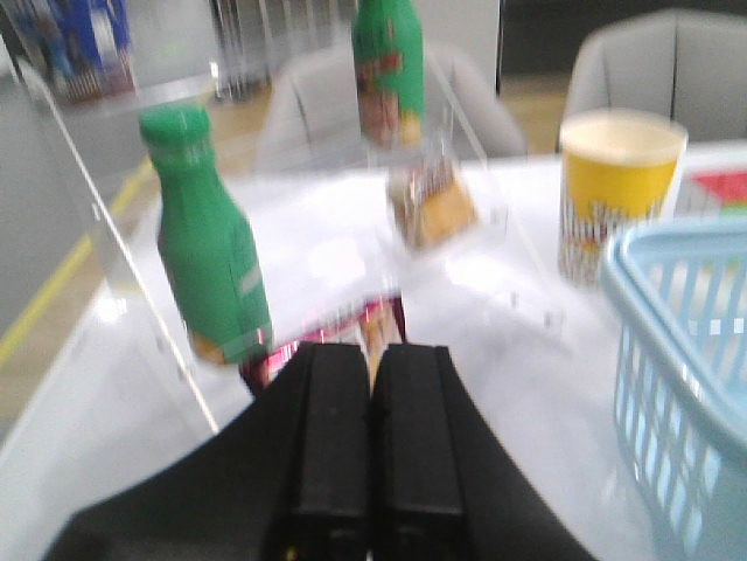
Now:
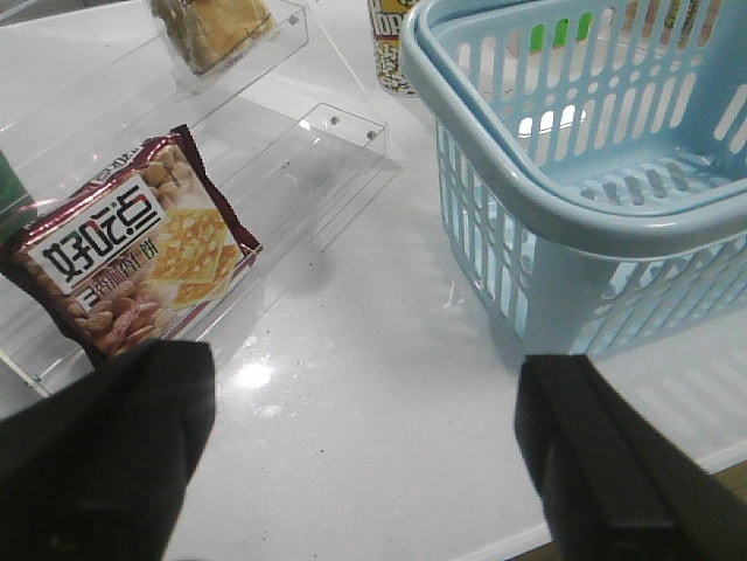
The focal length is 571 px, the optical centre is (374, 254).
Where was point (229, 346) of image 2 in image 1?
hidden
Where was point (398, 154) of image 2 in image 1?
[573, 341]
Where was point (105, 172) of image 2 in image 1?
[333, 317]
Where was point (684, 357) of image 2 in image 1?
out of view
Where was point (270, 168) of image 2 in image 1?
[450, 331]
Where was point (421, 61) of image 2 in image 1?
[618, 275]
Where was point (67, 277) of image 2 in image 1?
hidden
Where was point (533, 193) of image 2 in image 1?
[722, 417]
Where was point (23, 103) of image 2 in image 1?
[262, 243]
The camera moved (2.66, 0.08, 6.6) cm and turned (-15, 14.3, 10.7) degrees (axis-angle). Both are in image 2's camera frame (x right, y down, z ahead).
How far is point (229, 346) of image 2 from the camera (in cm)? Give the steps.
Same point in image 1: hidden, so can't triangulate
Depth by eye ≈ 42.5 cm
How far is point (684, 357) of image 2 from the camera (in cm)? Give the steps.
Same point in image 1: out of view, so can't triangulate
Depth by eye ≈ 40.1 cm
